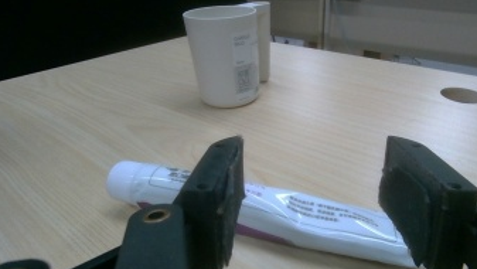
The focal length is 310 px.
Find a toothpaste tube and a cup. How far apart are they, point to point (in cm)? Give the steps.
Toothpaste tube: pixel (286, 217), depth ≈ 17.3 cm
Cup: pixel (220, 26), depth ≈ 29.3 cm
Difference across the image ≈ 16.4 cm
Depth difference = 29.3 - 17.3 = 12.0 cm
Straight-line distance = √(difference across the image² + depth difference²) = √(16.4² + 12.0²) = 20.3 cm
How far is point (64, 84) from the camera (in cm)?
41.7
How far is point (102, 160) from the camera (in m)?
0.262
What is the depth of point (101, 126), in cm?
31.4
